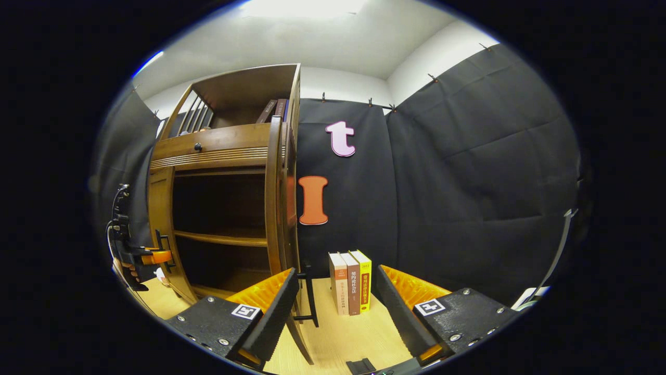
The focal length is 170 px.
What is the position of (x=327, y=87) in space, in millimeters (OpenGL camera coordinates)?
(-95, 1627, -1899)

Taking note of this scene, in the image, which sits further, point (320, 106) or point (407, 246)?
point (320, 106)

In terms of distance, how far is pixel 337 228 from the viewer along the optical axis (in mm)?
1040

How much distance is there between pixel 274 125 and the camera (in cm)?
16.7

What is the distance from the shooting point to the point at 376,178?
1.137 metres

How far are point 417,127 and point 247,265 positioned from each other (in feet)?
4.877

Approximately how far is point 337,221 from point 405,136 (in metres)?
0.868

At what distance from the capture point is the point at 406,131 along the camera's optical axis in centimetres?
110.9

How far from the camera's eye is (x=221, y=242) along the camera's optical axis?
1.313 feet

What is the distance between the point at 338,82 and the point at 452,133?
6.642 feet

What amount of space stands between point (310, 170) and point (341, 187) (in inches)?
9.30

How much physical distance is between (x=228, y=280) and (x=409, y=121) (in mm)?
1611

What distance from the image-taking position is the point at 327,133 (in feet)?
3.651

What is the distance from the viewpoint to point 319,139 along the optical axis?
3.592 ft

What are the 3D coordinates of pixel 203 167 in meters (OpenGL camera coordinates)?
(-0.407, 0.084, -0.395)

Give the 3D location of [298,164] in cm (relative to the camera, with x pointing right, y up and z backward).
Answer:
(-22.6, 19.1, -103.2)

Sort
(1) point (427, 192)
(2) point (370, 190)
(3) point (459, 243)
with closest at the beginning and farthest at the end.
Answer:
(3) point (459, 243) → (1) point (427, 192) → (2) point (370, 190)

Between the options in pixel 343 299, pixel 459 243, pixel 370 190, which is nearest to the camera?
pixel 343 299

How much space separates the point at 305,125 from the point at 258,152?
76.3 centimetres

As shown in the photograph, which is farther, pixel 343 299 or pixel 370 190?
pixel 370 190

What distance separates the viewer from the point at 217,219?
0.746 meters

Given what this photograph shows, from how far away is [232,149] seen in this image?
0.424m

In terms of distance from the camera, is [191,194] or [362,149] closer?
[191,194]
